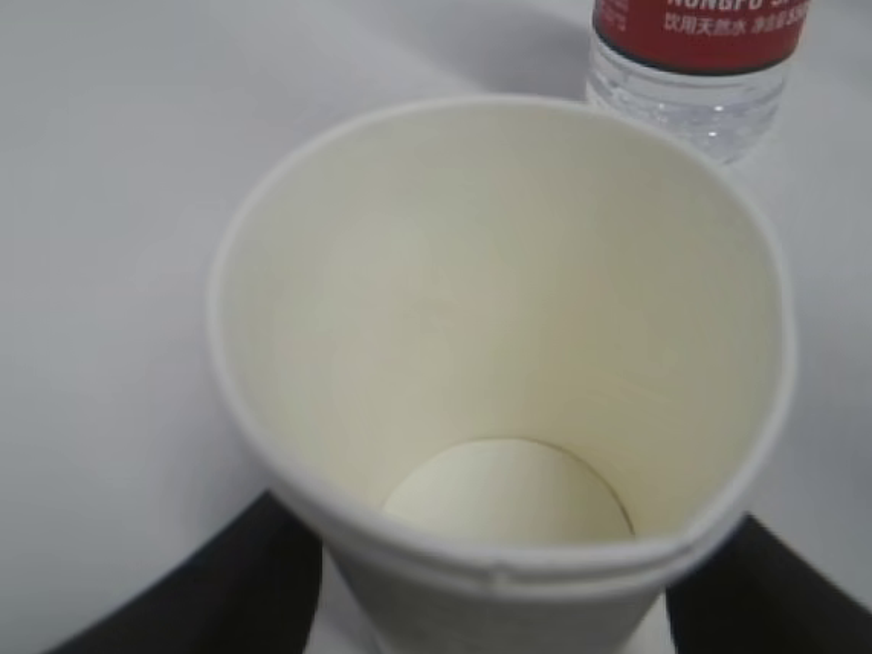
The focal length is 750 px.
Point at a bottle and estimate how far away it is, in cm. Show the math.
Position in the image: (691, 48)
Opposite edges: (592, 48), (786, 69)
Size in the image = sqrt((786 - 592)**2 + (69 - 48)**2) = 195 px
True size ~ 5.7 cm
Distance = focal length * true size / size in the image = 750 * 5.7 / 195 = 21.9 cm
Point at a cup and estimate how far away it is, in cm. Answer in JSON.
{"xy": [483, 269], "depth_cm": 13.0}
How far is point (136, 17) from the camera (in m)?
0.31
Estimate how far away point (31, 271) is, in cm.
20.8
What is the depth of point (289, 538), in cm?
10.1
